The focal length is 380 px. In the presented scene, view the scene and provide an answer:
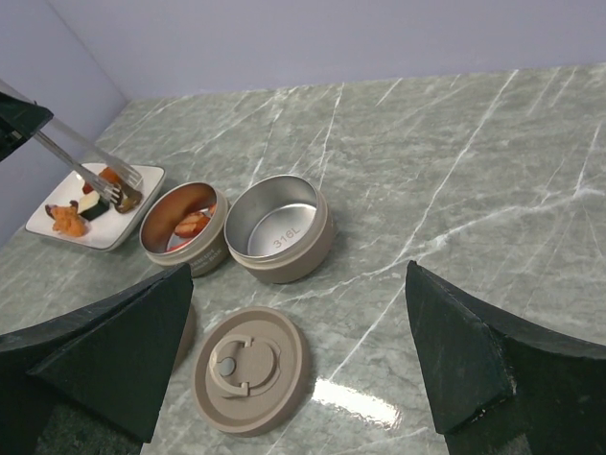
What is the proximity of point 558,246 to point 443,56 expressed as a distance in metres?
0.30

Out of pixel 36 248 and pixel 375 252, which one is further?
pixel 36 248

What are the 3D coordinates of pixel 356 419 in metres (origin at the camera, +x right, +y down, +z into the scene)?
(0.043, 0.156, 0.305)

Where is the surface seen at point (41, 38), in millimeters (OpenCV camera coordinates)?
(-506, -365, 728)

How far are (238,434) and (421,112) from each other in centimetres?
42.2

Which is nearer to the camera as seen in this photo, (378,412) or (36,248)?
(378,412)

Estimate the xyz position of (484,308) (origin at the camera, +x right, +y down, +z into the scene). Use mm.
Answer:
(47, 21, 96)

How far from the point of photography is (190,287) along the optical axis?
0.15 m

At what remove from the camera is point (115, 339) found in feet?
0.31

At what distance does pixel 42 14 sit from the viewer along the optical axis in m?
0.73

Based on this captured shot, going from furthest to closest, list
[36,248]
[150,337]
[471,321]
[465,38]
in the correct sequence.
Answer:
[36,248] > [465,38] > [150,337] > [471,321]

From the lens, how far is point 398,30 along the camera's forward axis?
1.626 feet

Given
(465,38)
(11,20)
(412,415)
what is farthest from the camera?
(11,20)

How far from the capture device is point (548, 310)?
29.8 centimetres

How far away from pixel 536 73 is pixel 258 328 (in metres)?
0.45

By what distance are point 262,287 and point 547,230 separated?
0.937 ft

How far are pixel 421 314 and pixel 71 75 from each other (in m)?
0.91

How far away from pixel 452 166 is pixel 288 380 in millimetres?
284

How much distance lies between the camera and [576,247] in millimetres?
318

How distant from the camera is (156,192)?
559 mm

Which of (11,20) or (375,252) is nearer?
(375,252)

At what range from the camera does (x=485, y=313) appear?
0.300 feet

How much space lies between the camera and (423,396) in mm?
295
